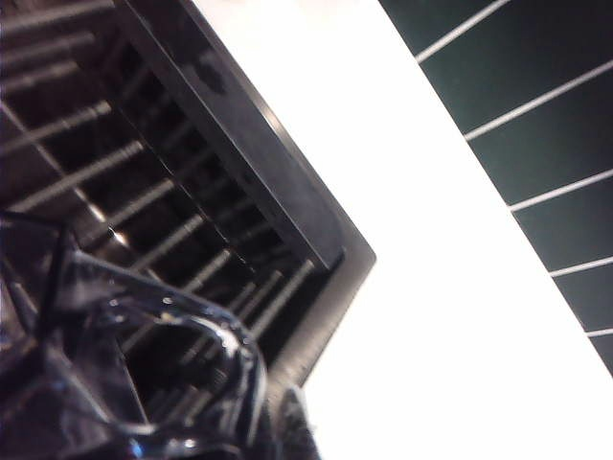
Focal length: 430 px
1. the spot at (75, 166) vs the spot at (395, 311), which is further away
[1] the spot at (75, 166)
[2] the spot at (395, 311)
2
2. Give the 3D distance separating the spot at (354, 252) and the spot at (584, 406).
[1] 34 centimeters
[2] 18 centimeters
1
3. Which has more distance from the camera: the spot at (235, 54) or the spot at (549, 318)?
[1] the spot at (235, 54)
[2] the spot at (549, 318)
2
